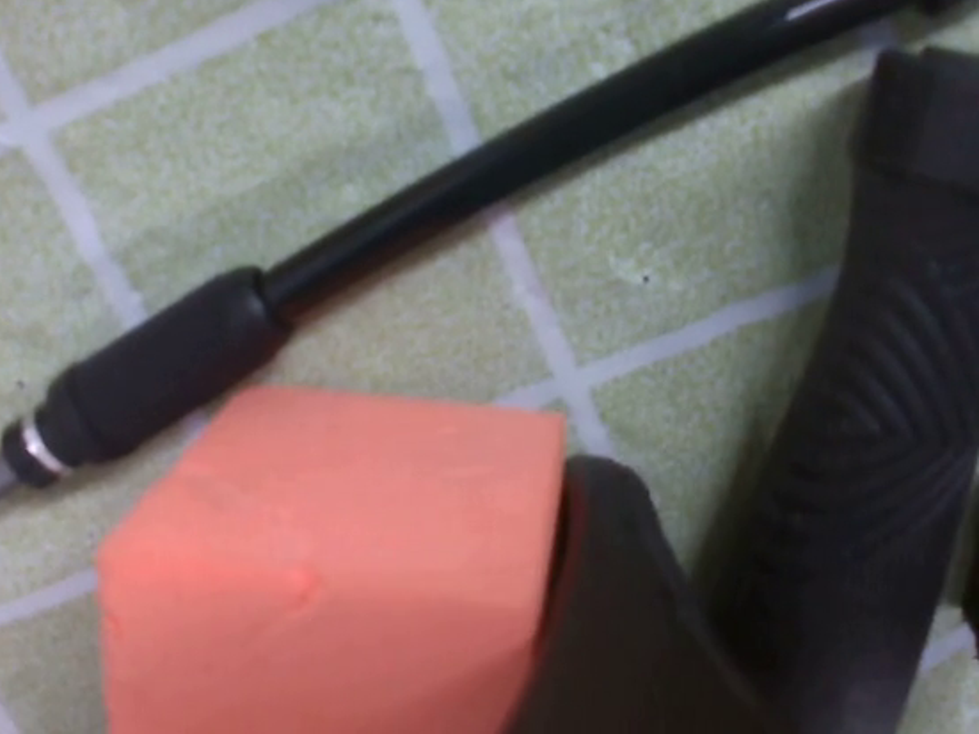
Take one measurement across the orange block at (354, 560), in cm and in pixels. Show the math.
Actual size ≈ 3.6 cm
Edge pixels: (98, 560), (548, 560)
Size in the image = 548 - 98 = 450 px
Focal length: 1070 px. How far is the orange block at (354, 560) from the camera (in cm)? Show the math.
Depth = focal length * actual size / size in the image = 1070 * 3.6 / 450 = 8.6 cm
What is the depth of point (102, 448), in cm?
10.9
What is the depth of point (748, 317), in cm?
11.2
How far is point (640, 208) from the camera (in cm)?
10.9
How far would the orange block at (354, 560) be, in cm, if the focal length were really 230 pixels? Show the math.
Depth = focal length * actual size / size in the image = 230 * 3.6 / 450 = 1.8 cm
